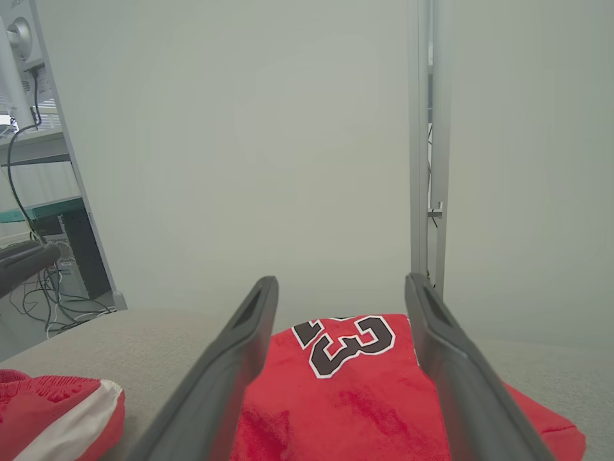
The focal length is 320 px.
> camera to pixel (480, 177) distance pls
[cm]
58.5
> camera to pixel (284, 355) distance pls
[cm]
28.8
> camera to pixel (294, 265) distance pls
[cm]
78.6
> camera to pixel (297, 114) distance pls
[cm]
69.7
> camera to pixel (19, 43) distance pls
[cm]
115.5
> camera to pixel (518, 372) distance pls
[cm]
30.9
